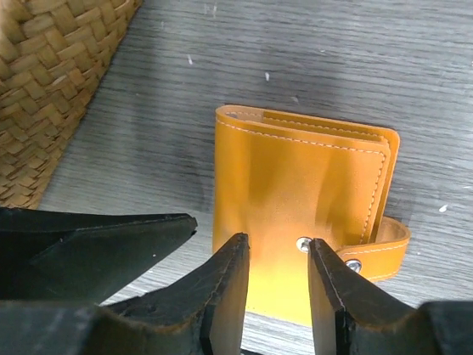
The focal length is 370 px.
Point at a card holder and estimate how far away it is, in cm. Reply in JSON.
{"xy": [304, 166], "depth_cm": 14.4}
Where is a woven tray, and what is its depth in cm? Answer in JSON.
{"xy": [19, 53], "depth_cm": 11.5}
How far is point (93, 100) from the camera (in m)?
0.178
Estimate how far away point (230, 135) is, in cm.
14.5
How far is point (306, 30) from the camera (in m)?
0.141
